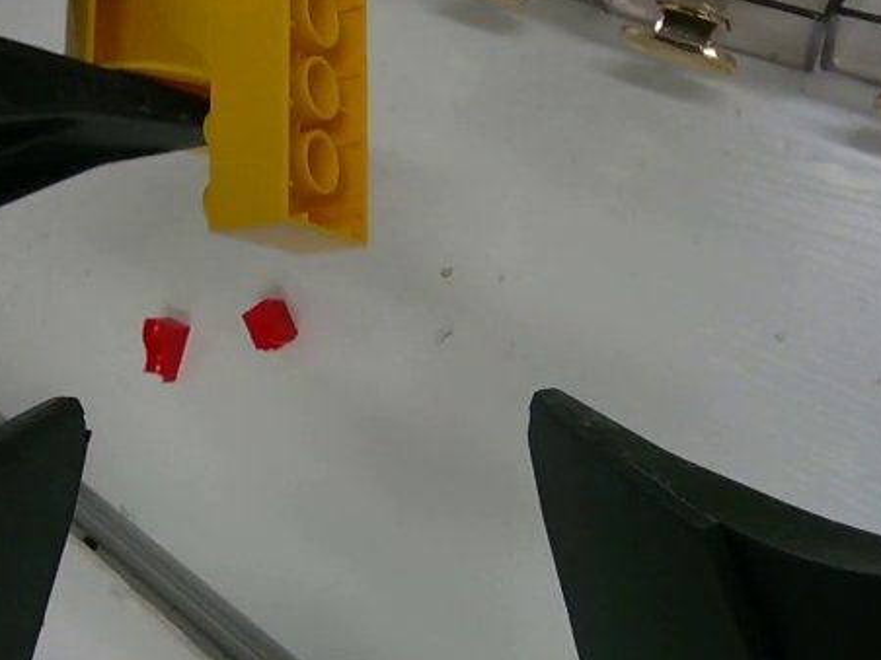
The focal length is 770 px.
From the wrist camera view, how far is the yellow lego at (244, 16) from the fingertips? In inches, please. A rough figure will do.
Answer:
It's 3 in.
How far forward until the jaws are level with the red lego brick at (271, 324)? In inches, please. A rough figure will do.
Answer:
It's 6 in.
Does the red lego brick at (271, 324) lie left or right of the jaws?
Answer:
Left, that's it.
